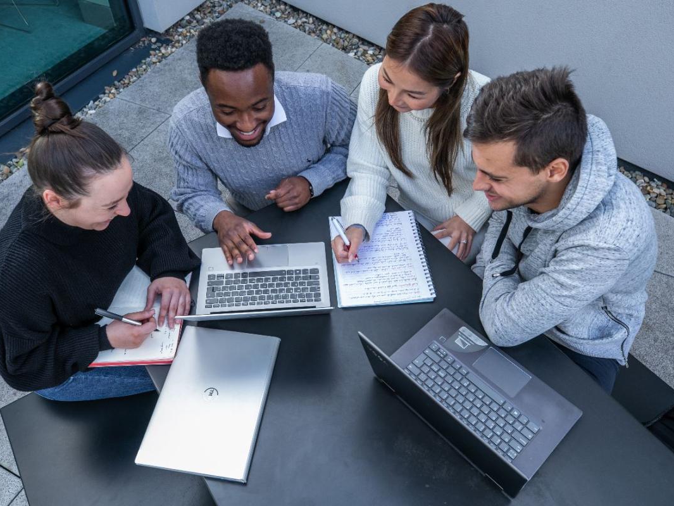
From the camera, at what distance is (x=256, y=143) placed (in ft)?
5.16

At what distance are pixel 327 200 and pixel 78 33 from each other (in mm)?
2498

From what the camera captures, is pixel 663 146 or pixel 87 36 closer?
pixel 663 146

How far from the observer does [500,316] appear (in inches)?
46.0

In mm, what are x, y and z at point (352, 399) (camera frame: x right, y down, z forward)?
(33, 319, 1149)

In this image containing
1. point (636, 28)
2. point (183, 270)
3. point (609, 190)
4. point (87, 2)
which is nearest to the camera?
point (609, 190)

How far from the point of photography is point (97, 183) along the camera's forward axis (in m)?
1.19

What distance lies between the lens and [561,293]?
1153 mm

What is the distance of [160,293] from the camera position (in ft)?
4.46

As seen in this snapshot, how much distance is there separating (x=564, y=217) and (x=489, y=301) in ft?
0.83

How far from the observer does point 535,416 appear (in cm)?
110

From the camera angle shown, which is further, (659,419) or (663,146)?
(663,146)

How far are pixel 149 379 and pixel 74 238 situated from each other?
1.43 ft

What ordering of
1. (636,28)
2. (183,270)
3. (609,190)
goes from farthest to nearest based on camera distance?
(636,28), (183,270), (609,190)

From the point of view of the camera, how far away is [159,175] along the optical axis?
2.67 meters

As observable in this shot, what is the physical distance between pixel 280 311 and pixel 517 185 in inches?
24.3

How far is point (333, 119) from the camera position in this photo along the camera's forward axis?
169cm

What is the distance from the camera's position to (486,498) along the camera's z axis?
103 cm

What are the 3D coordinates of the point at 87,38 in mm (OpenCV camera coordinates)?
(-1520, -1308, 3191)

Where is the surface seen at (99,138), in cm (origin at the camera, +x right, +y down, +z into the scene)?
(-55, -26, 121)

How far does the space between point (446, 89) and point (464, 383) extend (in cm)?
79

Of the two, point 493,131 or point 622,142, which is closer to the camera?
point 493,131

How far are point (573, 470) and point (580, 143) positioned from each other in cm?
66
